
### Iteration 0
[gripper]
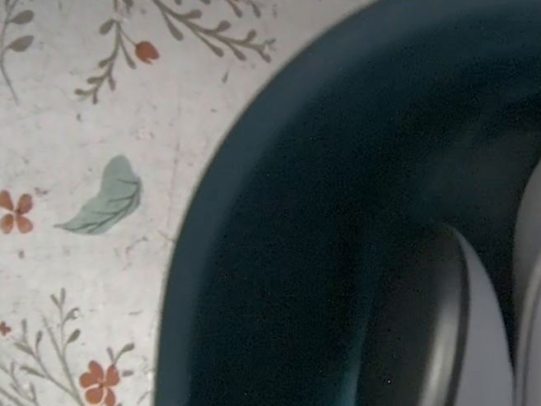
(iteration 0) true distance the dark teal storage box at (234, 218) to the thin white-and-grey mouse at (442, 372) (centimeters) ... 3.5

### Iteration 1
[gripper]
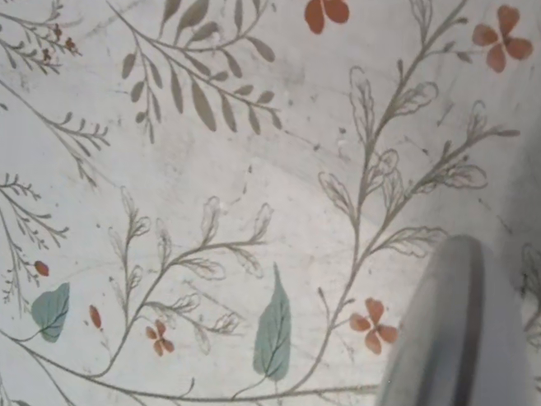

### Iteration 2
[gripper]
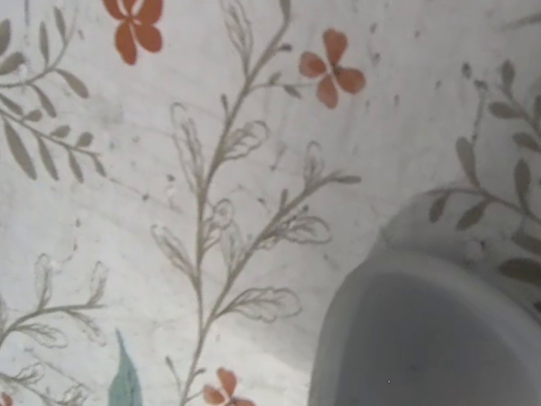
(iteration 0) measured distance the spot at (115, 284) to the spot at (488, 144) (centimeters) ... 10.6
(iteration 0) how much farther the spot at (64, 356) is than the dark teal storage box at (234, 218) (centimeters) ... 10.3

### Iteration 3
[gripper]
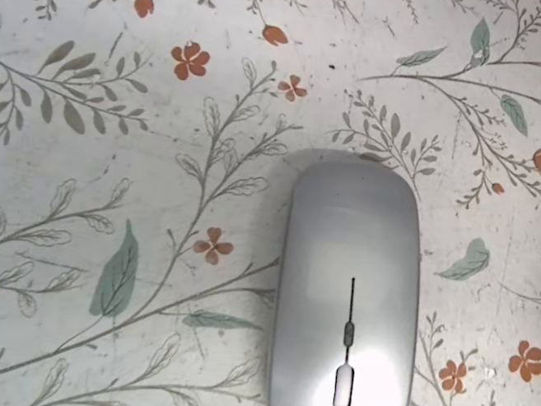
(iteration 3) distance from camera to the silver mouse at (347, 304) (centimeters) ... 21.4
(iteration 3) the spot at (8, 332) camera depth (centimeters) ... 23.8
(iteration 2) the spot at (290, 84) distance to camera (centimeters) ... 10.2
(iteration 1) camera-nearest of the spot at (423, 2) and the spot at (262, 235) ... spot at (423, 2)
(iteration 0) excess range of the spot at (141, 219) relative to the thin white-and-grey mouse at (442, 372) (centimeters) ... 8.4
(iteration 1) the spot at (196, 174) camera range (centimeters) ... 17.5
